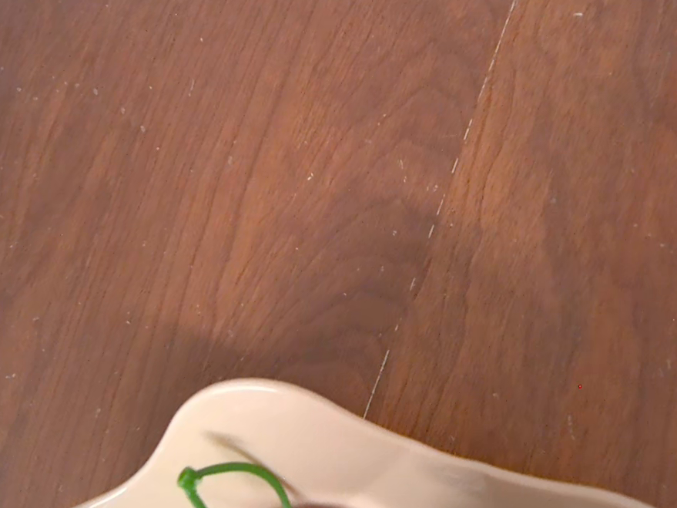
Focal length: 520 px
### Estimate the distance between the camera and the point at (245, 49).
0.228 metres

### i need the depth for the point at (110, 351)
0.212 metres

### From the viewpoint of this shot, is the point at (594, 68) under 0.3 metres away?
Yes

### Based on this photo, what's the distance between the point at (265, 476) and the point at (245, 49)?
0.165 metres

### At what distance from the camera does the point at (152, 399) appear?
0.202 metres

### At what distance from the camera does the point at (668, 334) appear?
0.156 metres

